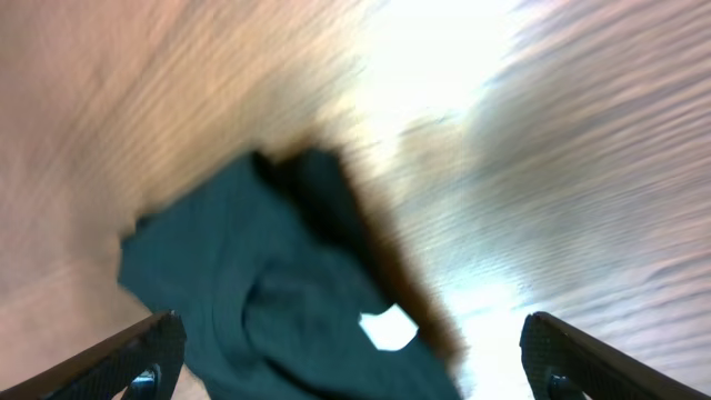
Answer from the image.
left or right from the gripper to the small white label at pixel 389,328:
right
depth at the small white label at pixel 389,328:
23.5 centimetres
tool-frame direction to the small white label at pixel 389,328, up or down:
down
